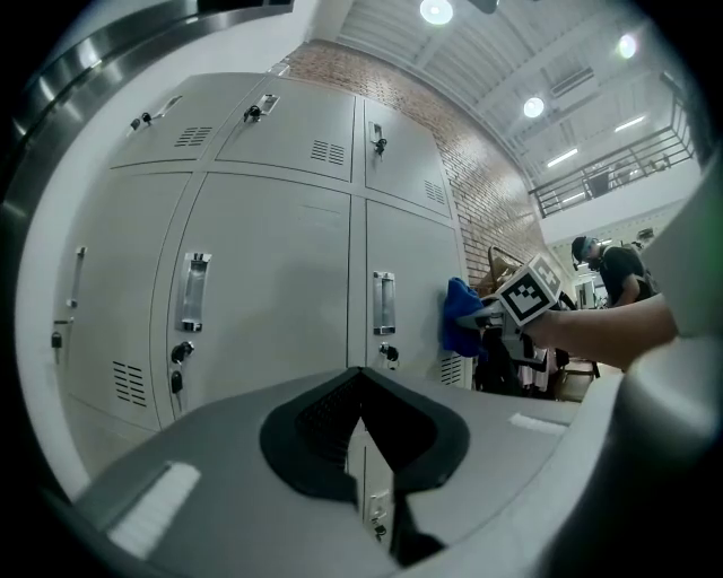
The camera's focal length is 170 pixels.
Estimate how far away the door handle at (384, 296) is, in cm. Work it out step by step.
True span ≈ 10.9 cm
Endpoints: (384, 272), (384, 335)
Span in the image = 335 - 272 = 63 px
Distance from the camera = focal length · true span / span in the image = 170 · 10.9 / 63 = 29.4 cm
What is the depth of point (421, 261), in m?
0.340
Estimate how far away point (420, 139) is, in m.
0.459
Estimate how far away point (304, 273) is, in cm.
24.2
